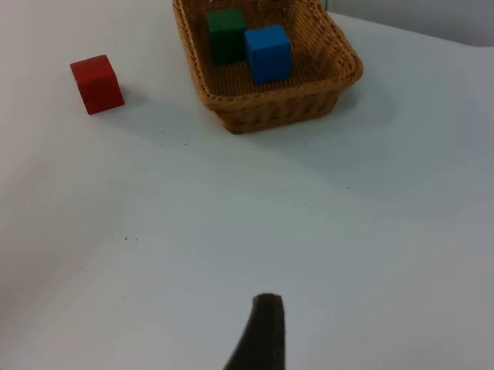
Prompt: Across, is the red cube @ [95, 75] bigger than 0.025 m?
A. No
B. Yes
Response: B

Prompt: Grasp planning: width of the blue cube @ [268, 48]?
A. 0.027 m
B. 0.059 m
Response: B

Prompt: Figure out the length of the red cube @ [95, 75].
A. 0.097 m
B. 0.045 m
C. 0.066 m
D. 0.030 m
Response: C

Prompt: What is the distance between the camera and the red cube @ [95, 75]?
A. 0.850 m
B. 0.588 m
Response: B

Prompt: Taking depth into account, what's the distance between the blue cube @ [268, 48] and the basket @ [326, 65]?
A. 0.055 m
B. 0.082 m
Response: B

